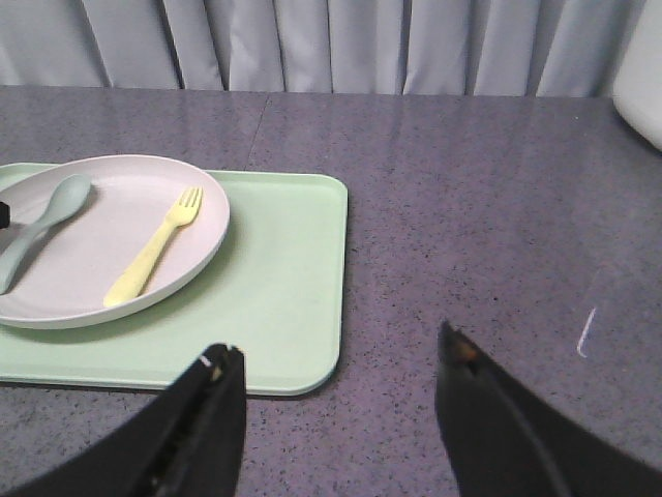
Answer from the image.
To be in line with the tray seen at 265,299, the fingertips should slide 2.1 inches left.
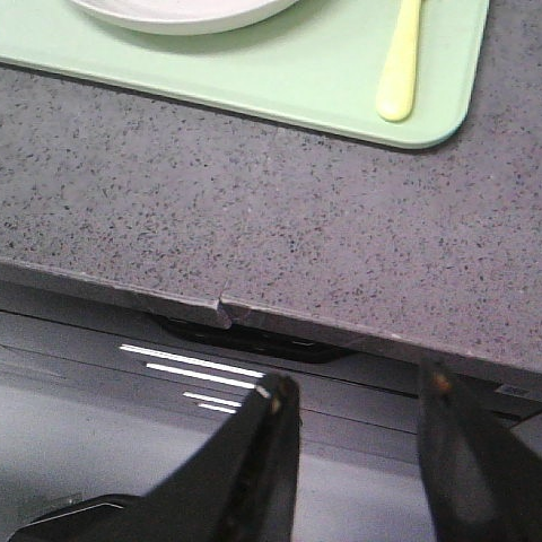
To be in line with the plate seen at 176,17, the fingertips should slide 4.6 inches left.
